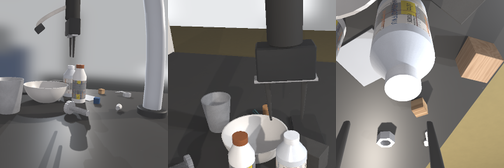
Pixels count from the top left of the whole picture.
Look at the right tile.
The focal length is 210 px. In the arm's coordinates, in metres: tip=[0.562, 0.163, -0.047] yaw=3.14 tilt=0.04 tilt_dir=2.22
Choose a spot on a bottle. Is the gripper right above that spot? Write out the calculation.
Bottle: at (402, 47)
Spot straight below the gripper: (390, 87)
Offset right in the picture ≈ 0.010 m
Offset up in the picture ≈ 0.020 m
Picture right, in the arm's axes = (cos(yaw), sin(yaw)) = (cos(3.14), sin(3.14)) = (-1.000, 0.002)
Picture up, in the arm's axes = (-sin(yaw), cos(yaw)) = (-0.002, -1.000)
Move = offset right · picture right + offset up · picture up = 0.010 · (-1.000, 0.002) + 0.020 · (-0.002, -1.000) = (-0.010, -0.020) m
Target = tip + move = (0.562, 0.163) + (-0.010, -0.020) = (0.552, 0.143) m
Length of the move = √((-0.010)² + (-0.020)²) = 0.022 m
Lined up (within 0.02 m)? 0.022 ≥ 0.02, so no
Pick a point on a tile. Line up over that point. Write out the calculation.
Tile: at (359, 58)
Spot straight below the gripper: (390, 87)
Offset right in the picture ≈ -0.051 m
Offset up in the picture ≈ -0.064 m (measured parallel to the ground, though from here the point appears above the landing spot)
Picture right, in the arm's axes = (cos(yaw), sin(yaw)) = (cos(3.14), sin(3.14)) = (-1.000, 0.002)
Picture up, in the arm's axes = (-sin(yaw), cos(yaw)) = (-0.002, -1.000)
Move = offset right · picture right + offset up · picture up = -0.051 · (-1.000, 0.002) + (-0.064) · (-0.002, -1.000) = (0.051, 0.064) m
Target = tip + move = (0.562, 0.163) + (0.051, 0.064) = (0.613, 0.227) m
Length of the move = √(0.051² + 0.064²) = 0.082 m
Lined up to begin with (within 0.02 m)? 0.082 ≥ 0.02, so no
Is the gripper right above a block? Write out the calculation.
Block: at (478, 59)
Spot straight below the gripper: (390, 87)
Offset right in the picture ≈ 0.106 m
Offset up in the picture ≈ -0.038 m (measured parallel to the ground, though from here the point appears above the landing spot)
Picture right, in the arm's axes = (cos(yaw), sin(yaw)) = (cos(3.14), sin(3.14)) = (-1.000, 0.002)
Picture up, in the arm's axes = (-sin(yaw), cos(yaw)) = (-0.002, -1.000)
Move = offset right · picture right + offset up · picture up = 0.106 · (-1.000, 0.002) + (-0.038) · (-0.002, -1.000) = (-0.106, 0.038) m
Target = tip + move = (0.562, 0.163) + (-0.106, 0.038) = (0.456, 0.201) m
Length of the move = √((-0.106)² + 0.038²) = 0.113 m
Lined up (within 0.02 m)? 0.113 ≥ 0.02, so no
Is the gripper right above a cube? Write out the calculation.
Cube: at (419, 107)
Spot straight below the gripper: (390, 87)
Offset right in the picture ≈ 0.039 m
Offset up in the picture ≈ -0.150 m
Picture right, in the arm's axes = (cos(yaw), sin(yaw)) = (cos(3.14), sin(3.14)) = (-1.000, 0.002)
Picture up, in the arm's axes = (-sin(yaw), cos(yaw)) = (-0.002, -1.000)
Move = offset right · picture right + offset up · picture up = 0.039 · (-1.000, 0.002) + (-0.150) · (-0.002, -1.000) = (-0.039, 0.150) m
Target = tip + move = (0.562, 0.163) + (-0.039, 0.150) = (0.523, 0.313) m
Length of the move = √((-0.039)² + 0.150²) = 0.155 m
Lined up (within 0.02 m)? 0.155 ≥ 0.02, so no
